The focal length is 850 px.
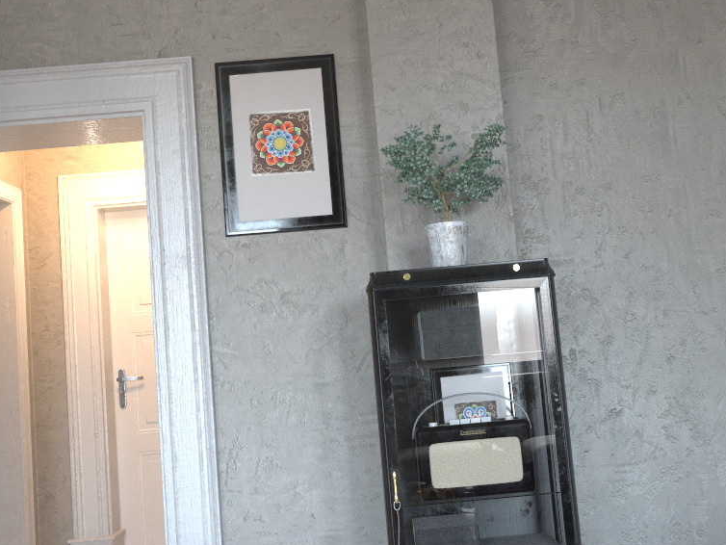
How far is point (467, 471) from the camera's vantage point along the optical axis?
8.30 feet

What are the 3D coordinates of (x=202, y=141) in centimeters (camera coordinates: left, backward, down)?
(61, -327, -50)

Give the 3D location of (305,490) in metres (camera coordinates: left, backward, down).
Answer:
(0.21, -3.15, 0.80)

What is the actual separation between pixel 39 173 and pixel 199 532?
2836 mm

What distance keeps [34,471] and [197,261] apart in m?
2.43

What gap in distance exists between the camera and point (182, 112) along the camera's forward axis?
3.26m

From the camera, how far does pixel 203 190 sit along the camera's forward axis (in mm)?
3254

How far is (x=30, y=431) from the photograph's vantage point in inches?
190

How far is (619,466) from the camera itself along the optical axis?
10.3 feet

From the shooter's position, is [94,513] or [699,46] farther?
[94,513]

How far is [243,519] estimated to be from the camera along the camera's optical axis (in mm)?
3146

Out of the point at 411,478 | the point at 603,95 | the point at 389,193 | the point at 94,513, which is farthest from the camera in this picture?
the point at 94,513

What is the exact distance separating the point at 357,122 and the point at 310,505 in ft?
4.72

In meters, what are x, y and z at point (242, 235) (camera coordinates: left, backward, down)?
(0.45, -3.23, -0.14)

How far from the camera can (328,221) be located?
3.22 metres

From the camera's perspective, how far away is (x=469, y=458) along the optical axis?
2.53 m

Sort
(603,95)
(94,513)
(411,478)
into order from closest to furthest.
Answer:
(411,478)
(603,95)
(94,513)

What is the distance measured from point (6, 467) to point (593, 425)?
10.6 feet

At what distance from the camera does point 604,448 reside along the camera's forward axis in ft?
10.3

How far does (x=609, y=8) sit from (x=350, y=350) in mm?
1668

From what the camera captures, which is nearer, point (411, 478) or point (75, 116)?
point (411, 478)

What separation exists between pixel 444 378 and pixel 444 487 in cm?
32
